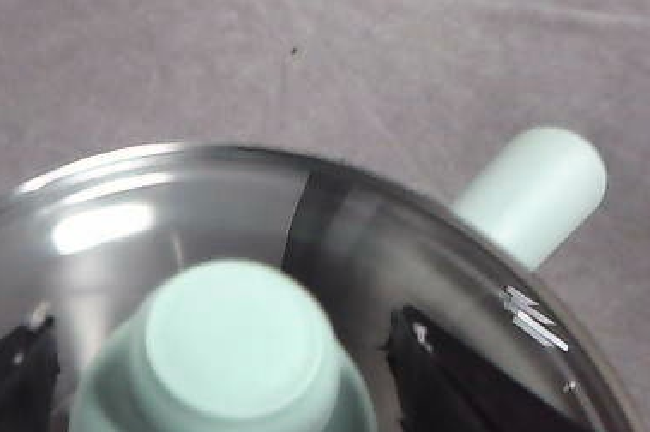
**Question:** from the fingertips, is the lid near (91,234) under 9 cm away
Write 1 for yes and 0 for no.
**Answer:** 1

